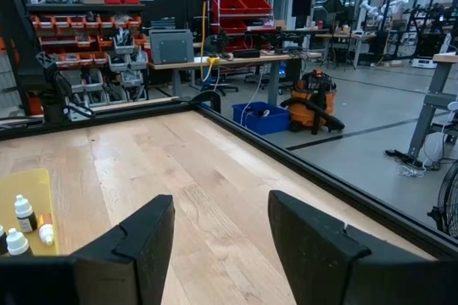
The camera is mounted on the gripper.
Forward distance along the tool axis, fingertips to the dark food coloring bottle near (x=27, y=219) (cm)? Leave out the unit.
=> 17.4
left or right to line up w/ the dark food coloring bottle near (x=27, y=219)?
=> left
